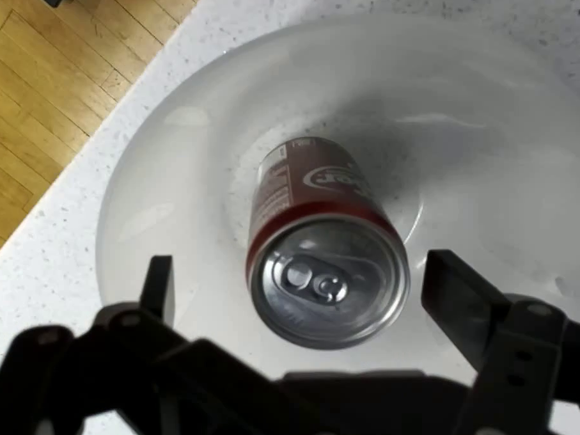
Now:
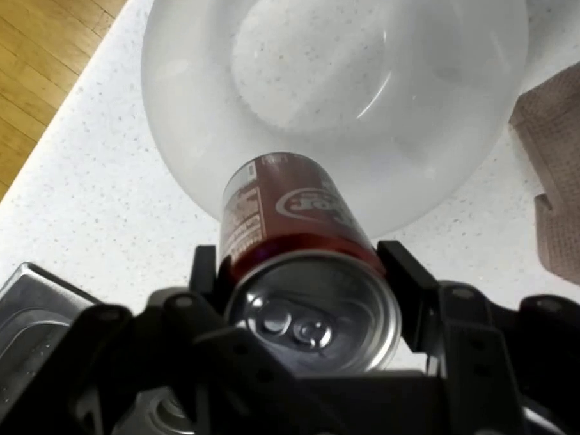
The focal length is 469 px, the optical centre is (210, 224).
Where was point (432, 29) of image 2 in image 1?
[483, 184]
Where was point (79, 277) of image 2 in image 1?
hidden
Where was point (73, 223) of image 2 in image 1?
hidden
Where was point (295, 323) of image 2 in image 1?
moved
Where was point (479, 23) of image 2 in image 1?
[549, 190]
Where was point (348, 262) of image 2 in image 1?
moved
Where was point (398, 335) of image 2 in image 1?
moved
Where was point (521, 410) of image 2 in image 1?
on the gripper
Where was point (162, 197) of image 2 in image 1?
hidden
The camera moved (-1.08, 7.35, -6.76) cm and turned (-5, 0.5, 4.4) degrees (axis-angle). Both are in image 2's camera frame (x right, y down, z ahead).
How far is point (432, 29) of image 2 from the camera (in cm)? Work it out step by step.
Match in image 1: (483, 184)
Lens distortion: small
Corrected for the turn = (483, 184) rotated by (5, -0.5, -4.4) degrees = (476, 122)
Shift in y = 122 - 29 = 93 px
Pixels from centre = 122 - 224 = -102 px
Depth = (focal length * move down - pixels from centre * move ahead) / shift = (469 * 7.35 - (-102) * (-6.76)) / 93 = (3447.15 - 689.52) / 93 = 2757.63 / 93 = 29.7 cm
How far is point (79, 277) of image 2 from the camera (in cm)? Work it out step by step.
Match in image 1: hidden, so can't triangulate
Depth ~ 42.8 cm
